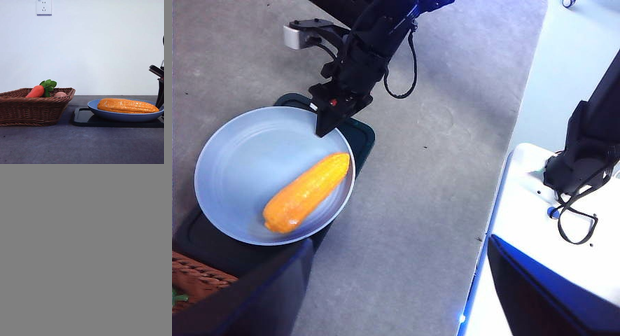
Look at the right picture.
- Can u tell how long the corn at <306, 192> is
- 0.139 meters
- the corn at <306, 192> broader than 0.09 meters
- no
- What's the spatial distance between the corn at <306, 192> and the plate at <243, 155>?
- 0.125 meters
